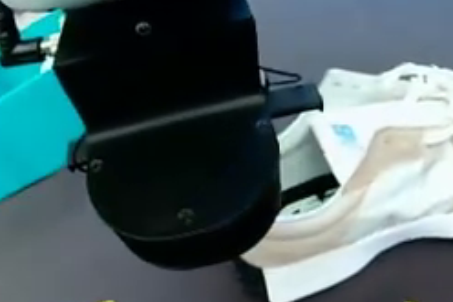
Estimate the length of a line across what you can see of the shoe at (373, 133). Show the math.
Actual size: about 13.0 cm
Edge pixels: (350, 72), (413, 238)
Size in the image = sqrt((413 - 350)^2 + (238 - 72)^2) = 178 px
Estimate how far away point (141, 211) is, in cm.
11.5
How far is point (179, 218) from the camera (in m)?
0.113
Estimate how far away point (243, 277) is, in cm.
30.9
